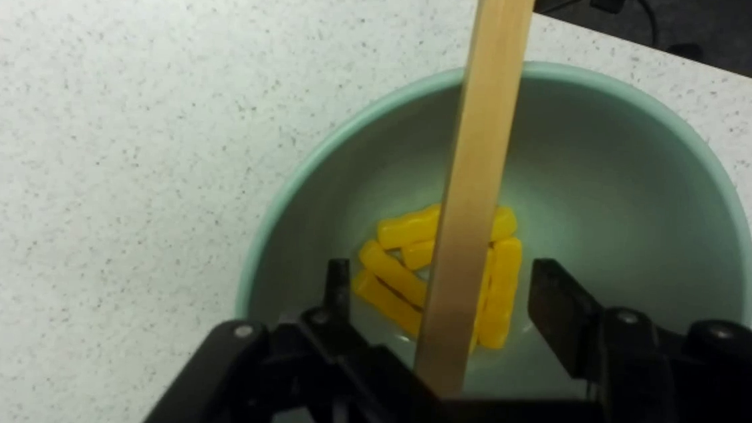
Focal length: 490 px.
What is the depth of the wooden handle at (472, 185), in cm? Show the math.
Actual size ~ 1.4 cm
Opposite edges: (448, 181), (499, 190)
Size in the image = sqrt((499 - 448)**2 + (190 - 181)**2) = 52 px
Distance from the camera = focal length * actual size / size in the image = 490 * 1.4 / 52 = 13.2 cm
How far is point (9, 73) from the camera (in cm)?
20.3
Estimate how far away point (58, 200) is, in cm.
21.6
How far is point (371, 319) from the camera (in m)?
0.227
